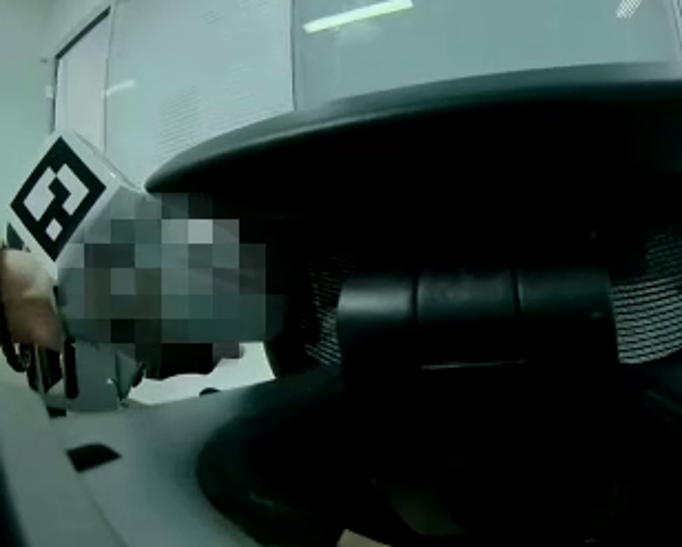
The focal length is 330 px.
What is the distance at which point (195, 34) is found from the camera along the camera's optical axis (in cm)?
127.5

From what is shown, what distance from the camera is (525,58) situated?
0.708 m

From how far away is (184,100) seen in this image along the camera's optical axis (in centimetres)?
135.4

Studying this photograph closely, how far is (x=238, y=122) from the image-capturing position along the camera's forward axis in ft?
4.029

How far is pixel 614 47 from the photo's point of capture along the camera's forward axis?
0.570m

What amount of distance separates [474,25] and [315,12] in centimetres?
57.0

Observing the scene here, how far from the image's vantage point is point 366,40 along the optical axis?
3.043 ft

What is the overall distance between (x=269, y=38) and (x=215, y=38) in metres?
0.293

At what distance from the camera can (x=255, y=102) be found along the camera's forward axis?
1173mm

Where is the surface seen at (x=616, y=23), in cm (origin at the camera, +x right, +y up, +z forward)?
(72.2, 70.7, 54.3)

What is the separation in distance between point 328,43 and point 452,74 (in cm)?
45.0

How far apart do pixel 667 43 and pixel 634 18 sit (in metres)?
0.129

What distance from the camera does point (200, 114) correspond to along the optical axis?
1319 mm

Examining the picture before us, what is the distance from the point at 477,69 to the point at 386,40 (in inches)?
12.36

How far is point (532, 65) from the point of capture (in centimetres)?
70.3

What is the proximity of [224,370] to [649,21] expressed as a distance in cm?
150.6

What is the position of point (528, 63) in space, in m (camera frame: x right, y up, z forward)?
(0.484, 0.589, 0.708)

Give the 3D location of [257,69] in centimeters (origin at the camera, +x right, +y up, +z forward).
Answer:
(-35.1, 70.5, 114.4)
